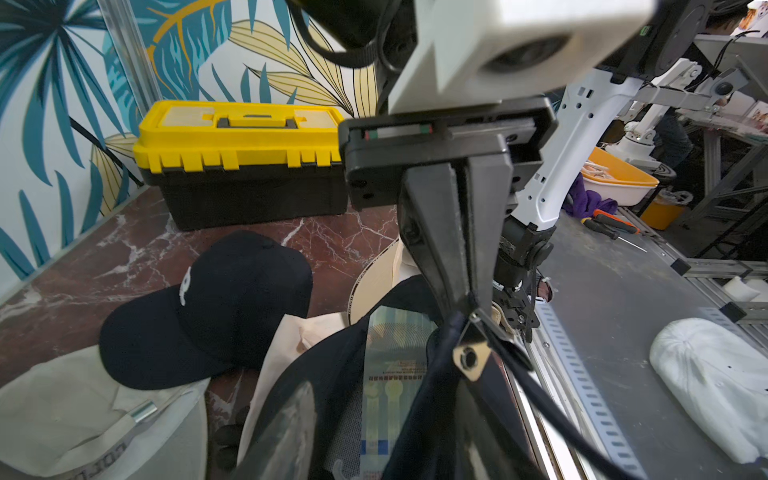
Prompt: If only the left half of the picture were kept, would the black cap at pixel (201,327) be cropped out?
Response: no

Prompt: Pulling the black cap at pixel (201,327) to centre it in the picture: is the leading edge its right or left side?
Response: right

